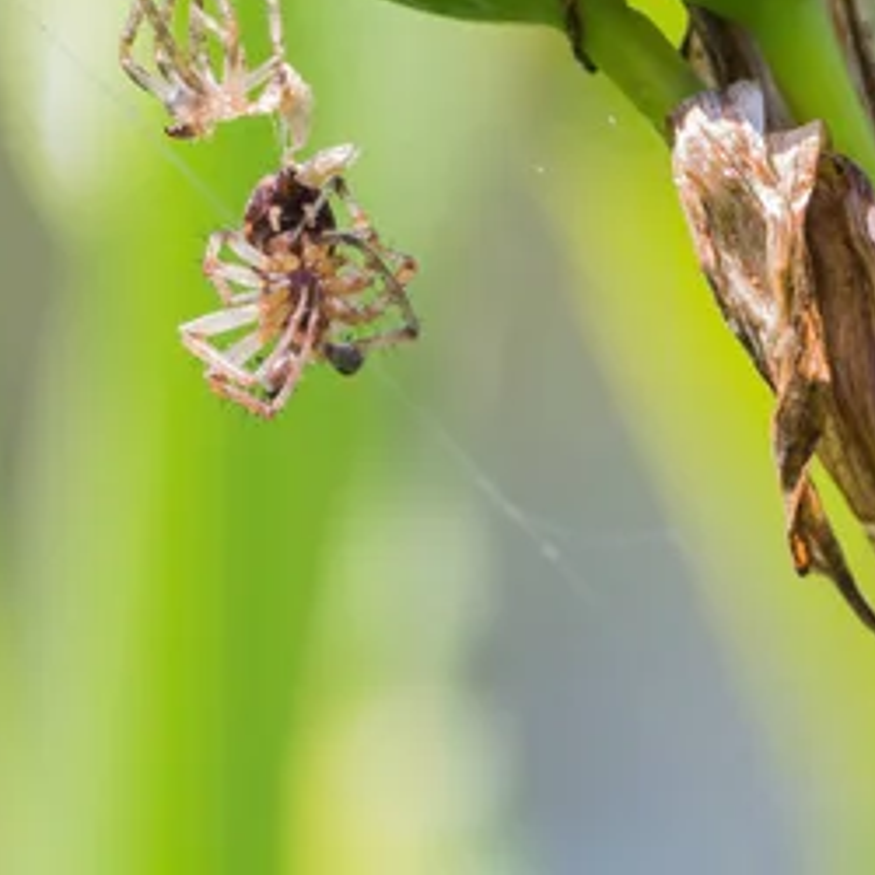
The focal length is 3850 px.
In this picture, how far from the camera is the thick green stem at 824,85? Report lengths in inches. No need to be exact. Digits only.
6
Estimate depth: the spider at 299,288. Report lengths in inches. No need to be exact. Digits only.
7
